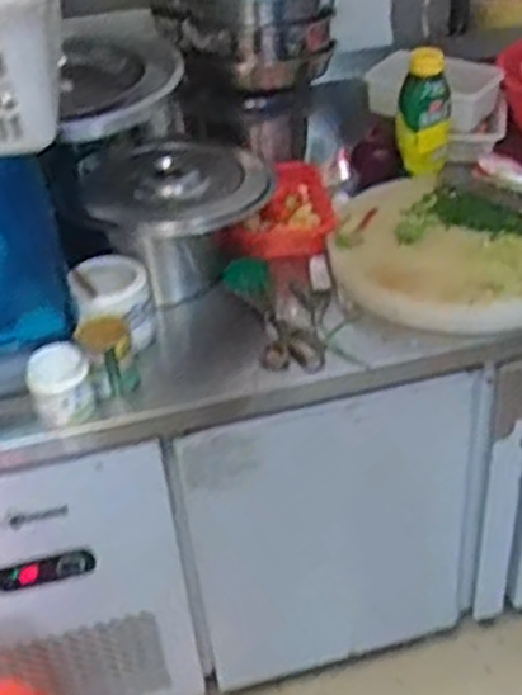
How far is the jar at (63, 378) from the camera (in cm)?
108.8
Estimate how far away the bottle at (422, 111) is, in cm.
142.3
